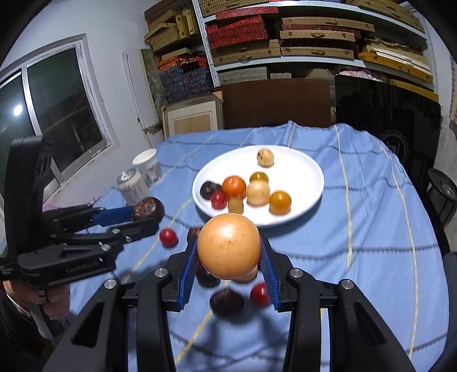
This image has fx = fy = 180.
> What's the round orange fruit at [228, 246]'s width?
The physical width of the round orange fruit at [228, 246] comes out to 39 mm.
